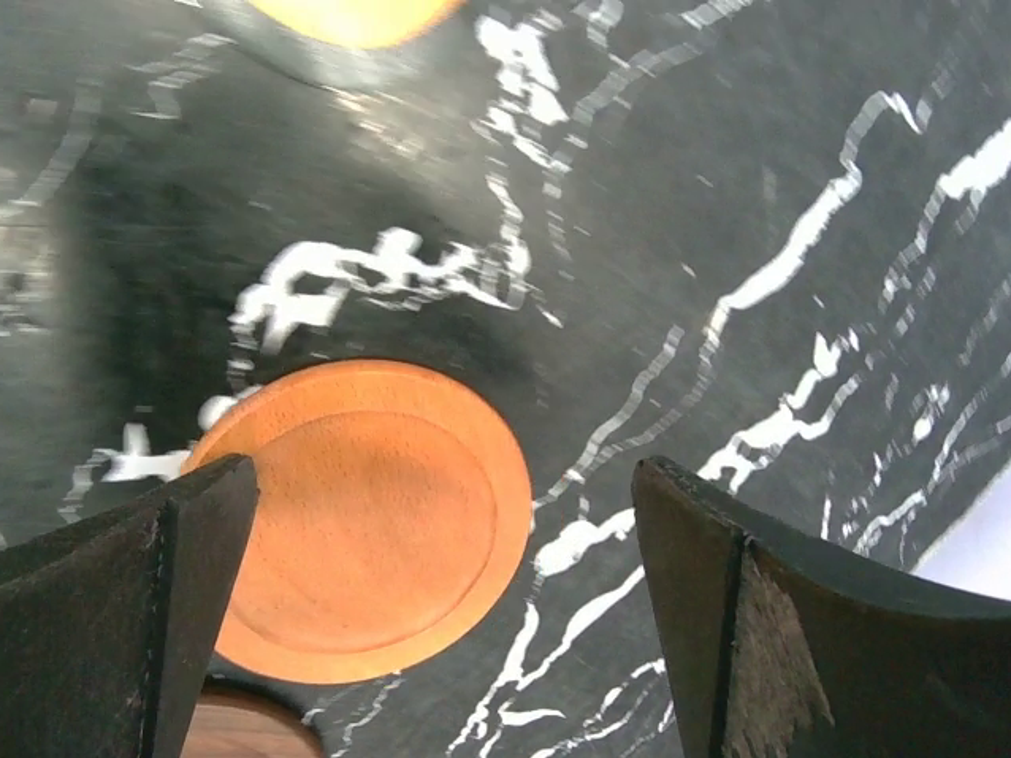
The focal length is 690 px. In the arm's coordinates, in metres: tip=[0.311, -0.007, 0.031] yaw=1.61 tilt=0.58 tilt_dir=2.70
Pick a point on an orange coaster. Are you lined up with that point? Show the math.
Orange coaster: at (395, 506)
Spot straight below the gripper: (425, 448)
Gap right in the picture ~ -0.007 m
Gap up in the picture ~ -0.015 m
Picture right, in the arm's axes = (cos(yaw), sin(yaw)) = (cos(1.61), sin(1.61)) = (-0.039, 0.999)
Picture up, in the arm's axes = (-sin(yaw), cos(yaw)) = (-0.999, -0.039)
Move = gap right * picture right + gap up * picture up = -0.007 * (-0.039, 0.999) + (-0.015) * (-0.999, -0.039) = (0.015, -0.006) m
Target = tip + move = (0.311, -0.007) + (0.015, -0.006) = (0.326, -0.013) m
Distance to move = sqrt(0.015**2 + (-0.006)**2) = 0.016 m
Lined up (within 0.02 m)? 0.016 < 0.02, so yes
